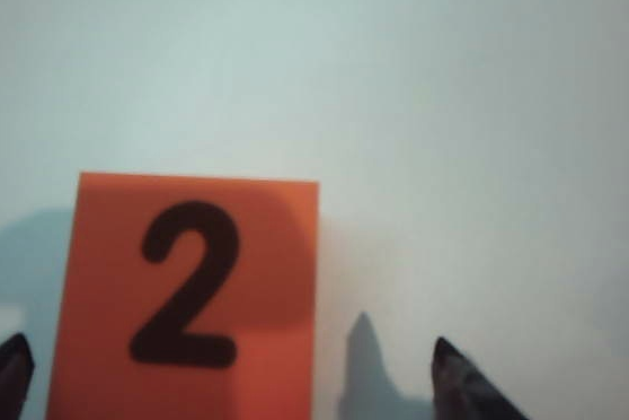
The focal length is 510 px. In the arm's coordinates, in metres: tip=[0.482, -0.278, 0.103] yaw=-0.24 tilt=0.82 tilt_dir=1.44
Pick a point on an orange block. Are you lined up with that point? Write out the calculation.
Orange block: at (186, 313)
Where the gripper would land if lowered straight down: (231, 354)
Offset right in the picture: about -0.009 m
Offset up in the picture: about 0.007 m
Picture right, in the arm's axes = (cos(yaw), sin(yaw)) = (cos(-0.24), sin(-0.24)) = (0.971, -0.238)
Picture up, in the arm's axes = (-sin(yaw), cos(yaw)) = (0.238, 0.971)
Move = offset right * picture right + offset up * picture up = -0.009 * (0.971, -0.238) + 0.007 * (0.238, 0.971) = (-0.007, 0.009) m
Target = tip + move = (0.482, -0.278) + (-0.007, 0.009) = (0.475, -0.269) m
Distance to move = sqrt((-0.007)^2 + 0.009^2) = 0.011 m
Lined up (within 0.02 m)? 0.011 < 0.02, so yes
